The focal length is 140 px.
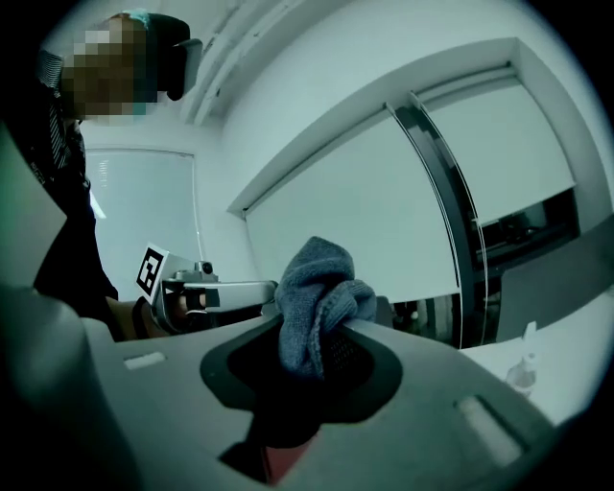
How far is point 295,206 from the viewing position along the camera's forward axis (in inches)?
33.66

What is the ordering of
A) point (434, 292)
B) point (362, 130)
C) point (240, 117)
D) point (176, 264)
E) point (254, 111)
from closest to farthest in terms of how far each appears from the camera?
point (176, 264) → point (434, 292) → point (362, 130) → point (254, 111) → point (240, 117)

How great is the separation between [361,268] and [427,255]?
0.288 m

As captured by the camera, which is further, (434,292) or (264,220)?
(264,220)

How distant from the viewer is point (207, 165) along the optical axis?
1091mm

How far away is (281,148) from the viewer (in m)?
0.679

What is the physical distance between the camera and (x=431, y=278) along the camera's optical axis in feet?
1.519

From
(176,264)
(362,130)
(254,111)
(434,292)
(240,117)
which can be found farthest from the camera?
(240,117)

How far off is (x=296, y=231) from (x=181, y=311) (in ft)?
2.513

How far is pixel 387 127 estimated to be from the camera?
48.8cm

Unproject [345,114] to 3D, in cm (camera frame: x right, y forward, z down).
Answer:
(18.1, 52.0, -58.0)

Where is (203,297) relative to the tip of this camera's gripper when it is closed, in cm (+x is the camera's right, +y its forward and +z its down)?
(-9.7, 2.0, 0.3)

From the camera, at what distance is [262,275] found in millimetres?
1152

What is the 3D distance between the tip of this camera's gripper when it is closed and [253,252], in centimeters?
117.2

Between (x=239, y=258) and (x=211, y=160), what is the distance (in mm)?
965

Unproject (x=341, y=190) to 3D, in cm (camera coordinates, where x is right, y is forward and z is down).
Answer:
(17.0, 66.9, -25.3)

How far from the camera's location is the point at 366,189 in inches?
23.33

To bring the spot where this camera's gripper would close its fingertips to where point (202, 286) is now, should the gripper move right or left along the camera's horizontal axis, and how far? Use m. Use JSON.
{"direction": "left", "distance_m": 0.098}

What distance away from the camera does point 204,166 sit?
3.509ft

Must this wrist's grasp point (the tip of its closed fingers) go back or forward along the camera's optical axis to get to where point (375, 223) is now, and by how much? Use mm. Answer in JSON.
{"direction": "forward", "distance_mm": 482}

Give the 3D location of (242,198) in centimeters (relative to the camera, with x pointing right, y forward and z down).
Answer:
(-48.6, 103.6, -34.3)

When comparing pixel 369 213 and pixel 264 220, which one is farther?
pixel 264 220

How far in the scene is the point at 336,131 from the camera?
622 mm

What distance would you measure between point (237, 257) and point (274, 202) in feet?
1.803

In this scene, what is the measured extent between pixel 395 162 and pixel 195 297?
72.8cm

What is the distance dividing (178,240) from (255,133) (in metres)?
0.919

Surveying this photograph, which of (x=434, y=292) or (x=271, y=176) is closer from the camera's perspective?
(x=434, y=292)
